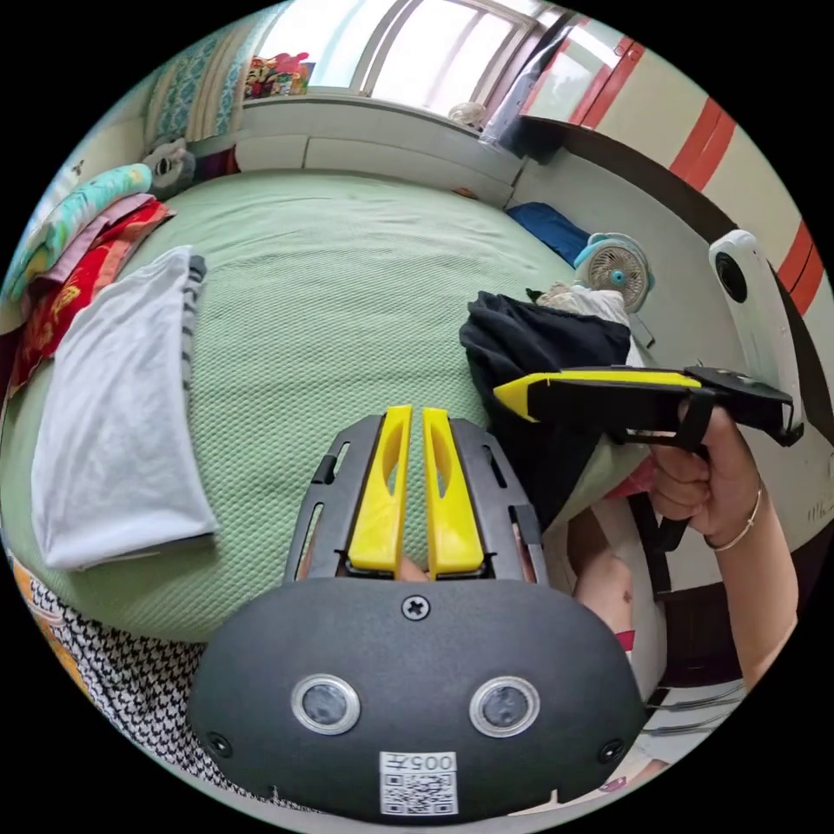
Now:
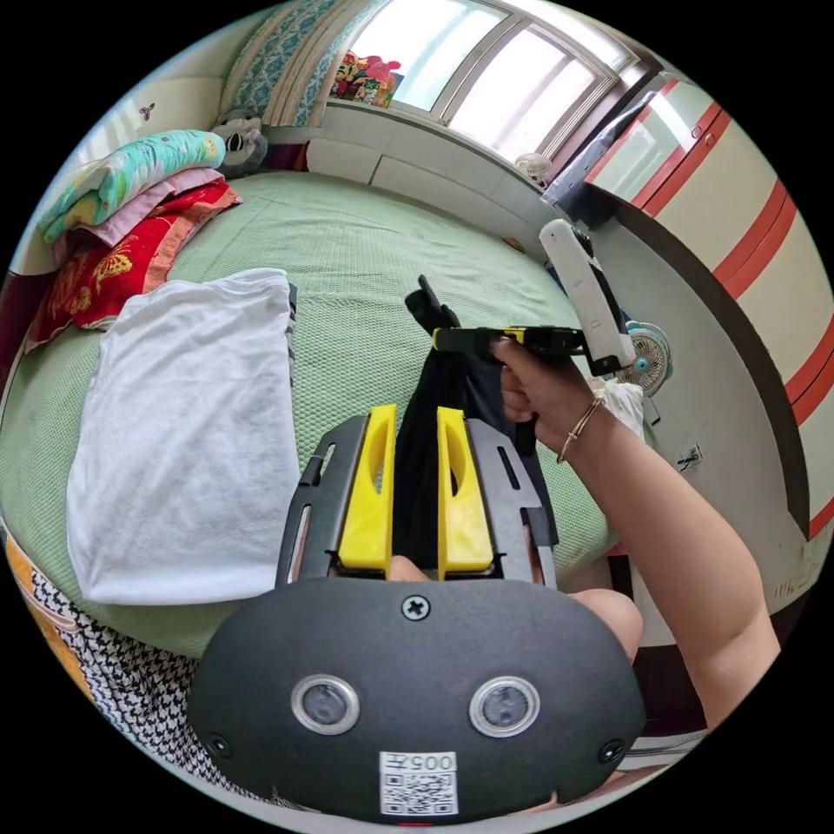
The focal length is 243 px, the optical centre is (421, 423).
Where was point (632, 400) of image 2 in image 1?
[610, 306]
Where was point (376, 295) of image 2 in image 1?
[292, 247]
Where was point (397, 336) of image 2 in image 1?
[310, 275]
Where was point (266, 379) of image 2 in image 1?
[158, 328]
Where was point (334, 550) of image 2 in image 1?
on the gripper
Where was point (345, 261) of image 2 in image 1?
[265, 229]
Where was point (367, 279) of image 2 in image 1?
[284, 237]
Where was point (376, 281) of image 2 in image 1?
[294, 237]
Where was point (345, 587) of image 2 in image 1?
on the gripper
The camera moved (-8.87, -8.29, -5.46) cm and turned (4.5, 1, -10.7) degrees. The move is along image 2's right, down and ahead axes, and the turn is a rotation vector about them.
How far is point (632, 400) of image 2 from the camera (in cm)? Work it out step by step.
Match in image 1: (610, 306)
Lens distortion: too large to triangulate
Depth ≈ 47.1 cm
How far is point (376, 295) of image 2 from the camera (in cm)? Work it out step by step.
Match in image 1: (292, 247)
Lens distortion: too large to triangulate
Depth ≈ 39.0 cm
